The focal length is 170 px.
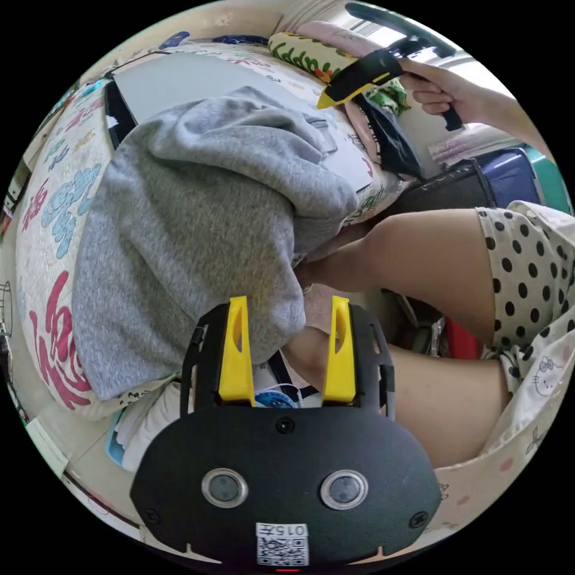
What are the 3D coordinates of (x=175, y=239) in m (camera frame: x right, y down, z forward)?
(-0.148, -0.069, 0.182)

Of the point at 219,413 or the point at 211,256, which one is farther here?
the point at 211,256

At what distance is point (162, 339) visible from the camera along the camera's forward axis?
0.197 metres

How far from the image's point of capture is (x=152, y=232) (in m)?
0.167

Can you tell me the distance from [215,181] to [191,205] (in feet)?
0.177

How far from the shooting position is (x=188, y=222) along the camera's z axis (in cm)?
18.6

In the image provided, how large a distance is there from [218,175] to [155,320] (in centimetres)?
22.9

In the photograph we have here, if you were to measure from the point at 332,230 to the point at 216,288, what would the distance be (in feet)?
0.733

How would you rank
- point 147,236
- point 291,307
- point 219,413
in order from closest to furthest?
point 219,413 → point 147,236 → point 291,307

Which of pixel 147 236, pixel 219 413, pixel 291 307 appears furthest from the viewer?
pixel 291 307

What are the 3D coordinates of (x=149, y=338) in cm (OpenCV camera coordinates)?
(-19.4, 6.4, 17.9)

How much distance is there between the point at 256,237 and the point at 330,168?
0.266 m

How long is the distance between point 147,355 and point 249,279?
7.39 inches

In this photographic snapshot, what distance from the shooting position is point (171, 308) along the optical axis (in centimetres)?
20.1

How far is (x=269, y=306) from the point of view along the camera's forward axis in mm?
251

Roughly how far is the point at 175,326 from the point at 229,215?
17.4 cm

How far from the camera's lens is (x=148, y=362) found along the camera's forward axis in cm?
18.0

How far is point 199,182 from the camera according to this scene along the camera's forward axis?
0.195 m

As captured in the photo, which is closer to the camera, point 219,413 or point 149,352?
point 219,413

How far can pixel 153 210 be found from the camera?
16.6cm

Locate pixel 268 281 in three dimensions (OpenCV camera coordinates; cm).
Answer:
(-2.9, -1.5, 23.5)

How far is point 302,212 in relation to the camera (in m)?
0.245
